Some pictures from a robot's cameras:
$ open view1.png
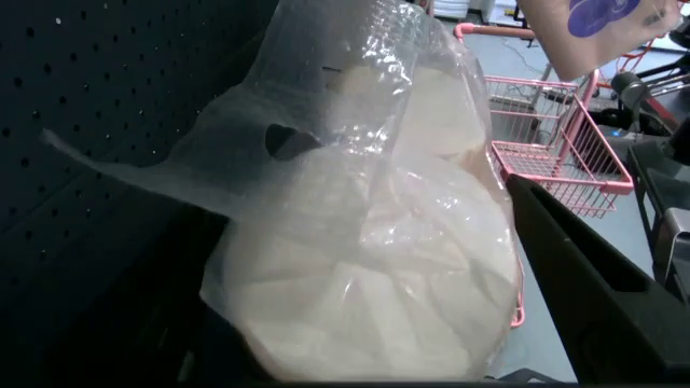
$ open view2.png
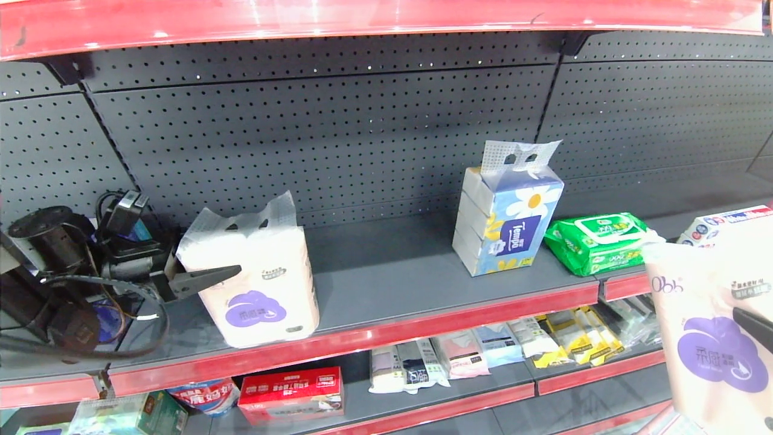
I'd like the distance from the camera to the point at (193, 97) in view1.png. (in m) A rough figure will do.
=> Depth: 0.44 m.
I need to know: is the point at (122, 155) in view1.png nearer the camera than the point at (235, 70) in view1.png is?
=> yes
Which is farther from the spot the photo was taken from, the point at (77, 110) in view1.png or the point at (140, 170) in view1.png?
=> The point at (140, 170) in view1.png.
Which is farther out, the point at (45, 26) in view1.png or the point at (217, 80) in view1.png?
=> The point at (217, 80) in view1.png is further.
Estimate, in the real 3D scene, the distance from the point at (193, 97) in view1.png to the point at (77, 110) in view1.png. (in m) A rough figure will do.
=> About 0.16 m.
